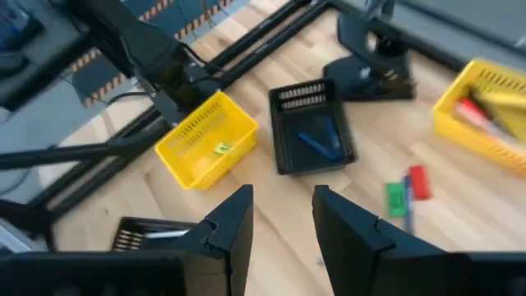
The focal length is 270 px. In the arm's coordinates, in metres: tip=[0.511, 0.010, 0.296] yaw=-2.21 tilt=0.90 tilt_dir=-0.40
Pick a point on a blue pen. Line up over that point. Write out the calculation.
Blue pen: at (408, 191)
Going straight down, the gripper lands at: (332, 265)
Error right in the image ≈ 0.115 m
Error up in the image ≈ 0.092 m
Image right, in the arm's axes = (cos(yaw), sin(yaw)) = (cos(-2.21), sin(-2.21)) = (-0.597, -0.803)
Image up, in the arm's axes = (-sin(yaw), cos(yaw)) = (0.803, -0.597)
Move = error right × image right + error up × image up = 0.115 × (-0.597, -0.803) + 0.092 × (0.803, -0.597) = (0.005, -0.147) m
New position = tip + move = (0.511, 0.010) + (0.005, -0.147) = (0.516, -0.137) m
Length of the move = √(0.005² + (-0.147)²) = 0.147 m
Lined up to begin with (within 0.02 m)? 0.147 ≥ 0.02, so no
